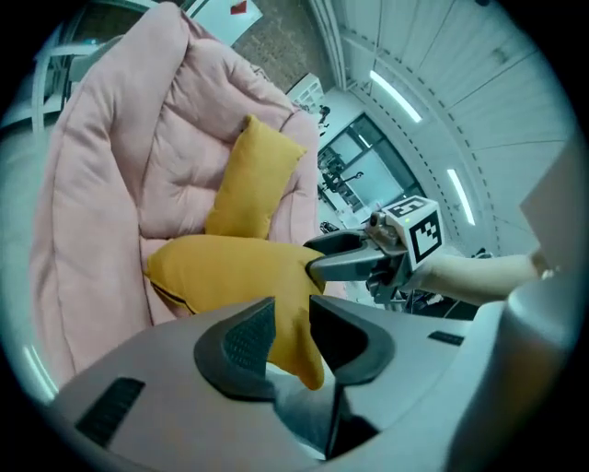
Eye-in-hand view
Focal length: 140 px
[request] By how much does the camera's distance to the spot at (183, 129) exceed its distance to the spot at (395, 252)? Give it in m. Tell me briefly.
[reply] Around 0.09 meters, I think.
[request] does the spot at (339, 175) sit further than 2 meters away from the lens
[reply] yes
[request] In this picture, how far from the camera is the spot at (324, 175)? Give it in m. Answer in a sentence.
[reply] That's 3.27 meters.
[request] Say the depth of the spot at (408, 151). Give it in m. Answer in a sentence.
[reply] I'd estimate 2.72 meters.
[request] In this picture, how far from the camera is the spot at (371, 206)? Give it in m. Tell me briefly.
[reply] Maybe 3.51 meters.
